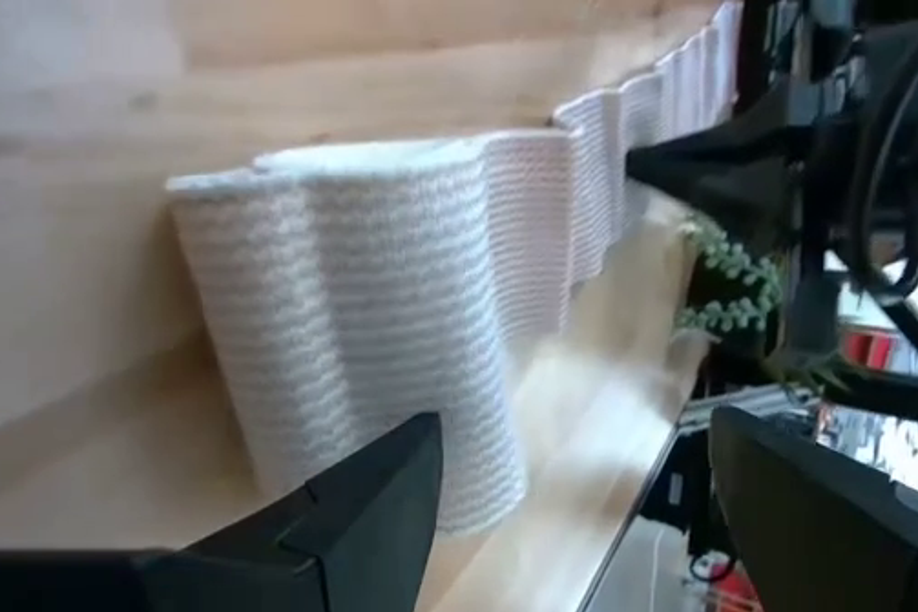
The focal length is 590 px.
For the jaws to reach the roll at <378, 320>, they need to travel 38 millimeters to the left, 20 millimeters up and 8 millimeters forward.
